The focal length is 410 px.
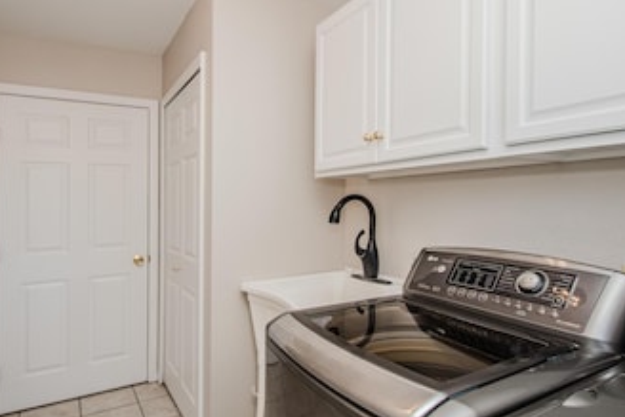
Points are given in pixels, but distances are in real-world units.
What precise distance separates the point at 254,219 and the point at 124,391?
1817mm

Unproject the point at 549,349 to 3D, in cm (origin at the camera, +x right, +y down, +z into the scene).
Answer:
(53, 31, 87)

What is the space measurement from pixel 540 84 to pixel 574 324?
58cm

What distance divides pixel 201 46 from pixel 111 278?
1776 mm

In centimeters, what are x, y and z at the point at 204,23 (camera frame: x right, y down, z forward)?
(-53, -96, 212)

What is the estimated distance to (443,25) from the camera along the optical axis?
4.00ft

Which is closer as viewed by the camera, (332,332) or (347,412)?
(347,412)

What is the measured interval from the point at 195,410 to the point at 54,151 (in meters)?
1.89

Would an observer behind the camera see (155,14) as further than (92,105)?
No

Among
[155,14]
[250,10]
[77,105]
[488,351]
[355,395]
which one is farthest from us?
[77,105]

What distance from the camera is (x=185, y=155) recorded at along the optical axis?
2485mm

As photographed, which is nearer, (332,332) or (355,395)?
(355,395)

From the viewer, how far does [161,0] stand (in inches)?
89.6

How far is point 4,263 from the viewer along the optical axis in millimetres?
2780

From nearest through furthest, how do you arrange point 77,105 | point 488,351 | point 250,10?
point 488,351
point 250,10
point 77,105

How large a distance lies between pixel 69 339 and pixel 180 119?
166cm

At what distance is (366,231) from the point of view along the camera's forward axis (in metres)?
2.15

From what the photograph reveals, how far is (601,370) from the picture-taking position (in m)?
0.79

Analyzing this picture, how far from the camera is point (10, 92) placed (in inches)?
108

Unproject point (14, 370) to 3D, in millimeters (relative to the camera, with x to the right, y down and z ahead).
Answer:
(-1834, 1002, 2807)

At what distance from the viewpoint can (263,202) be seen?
2.12 metres

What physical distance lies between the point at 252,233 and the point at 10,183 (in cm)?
176

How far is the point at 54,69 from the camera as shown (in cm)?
286
